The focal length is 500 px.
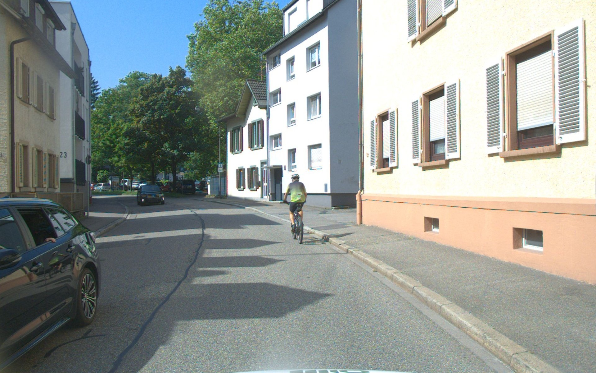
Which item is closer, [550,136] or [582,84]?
[582,84]

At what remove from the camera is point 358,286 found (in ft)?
25.1

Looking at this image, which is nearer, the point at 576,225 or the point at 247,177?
the point at 576,225

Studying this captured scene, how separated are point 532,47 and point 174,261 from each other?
7513mm

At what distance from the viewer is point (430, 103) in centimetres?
1170

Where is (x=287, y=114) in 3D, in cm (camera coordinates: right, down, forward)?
(-102, -432, 3297)

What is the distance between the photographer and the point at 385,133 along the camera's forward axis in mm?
14976

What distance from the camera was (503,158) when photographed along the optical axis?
8578 mm

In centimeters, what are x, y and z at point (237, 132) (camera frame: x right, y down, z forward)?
(-548, -411, 4222)

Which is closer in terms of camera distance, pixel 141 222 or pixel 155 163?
pixel 141 222

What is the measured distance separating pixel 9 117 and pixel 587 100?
54.2 ft

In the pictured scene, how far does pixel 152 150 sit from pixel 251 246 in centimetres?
4673

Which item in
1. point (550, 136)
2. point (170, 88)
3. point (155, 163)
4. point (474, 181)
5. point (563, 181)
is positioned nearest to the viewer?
point (563, 181)

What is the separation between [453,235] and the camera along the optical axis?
33.4 ft

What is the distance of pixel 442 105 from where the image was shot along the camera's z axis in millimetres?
11171

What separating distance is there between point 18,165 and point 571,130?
55.0 feet

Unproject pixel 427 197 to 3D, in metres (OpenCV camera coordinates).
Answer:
(2.86, 0.30, 11.52)

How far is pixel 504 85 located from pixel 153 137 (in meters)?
51.0

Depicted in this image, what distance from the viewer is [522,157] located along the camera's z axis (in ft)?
26.2

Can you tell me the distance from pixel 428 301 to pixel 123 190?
77763mm

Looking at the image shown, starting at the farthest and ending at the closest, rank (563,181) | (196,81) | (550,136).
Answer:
(196,81) > (550,136) > (563,181)

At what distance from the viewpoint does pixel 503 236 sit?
8.35m

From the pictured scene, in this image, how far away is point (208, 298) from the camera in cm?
683
